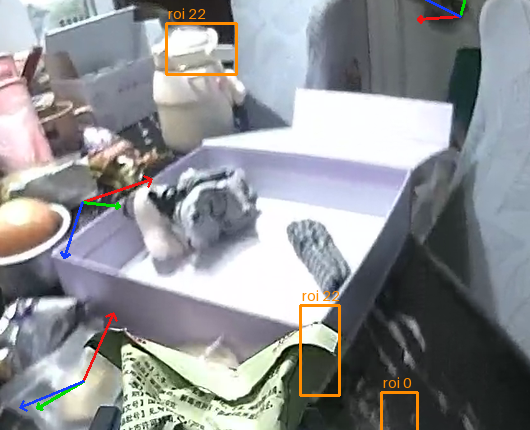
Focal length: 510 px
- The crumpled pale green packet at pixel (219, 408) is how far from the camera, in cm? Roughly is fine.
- about 11 cm
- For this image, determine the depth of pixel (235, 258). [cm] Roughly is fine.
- about 44 cm
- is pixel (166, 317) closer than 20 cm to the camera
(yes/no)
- no
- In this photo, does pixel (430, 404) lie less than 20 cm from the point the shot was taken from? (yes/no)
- no
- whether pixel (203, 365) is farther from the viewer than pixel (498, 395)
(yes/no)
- no
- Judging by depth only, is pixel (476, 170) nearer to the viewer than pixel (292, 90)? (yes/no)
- yes
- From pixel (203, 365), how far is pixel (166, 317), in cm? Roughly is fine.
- about 22 cm
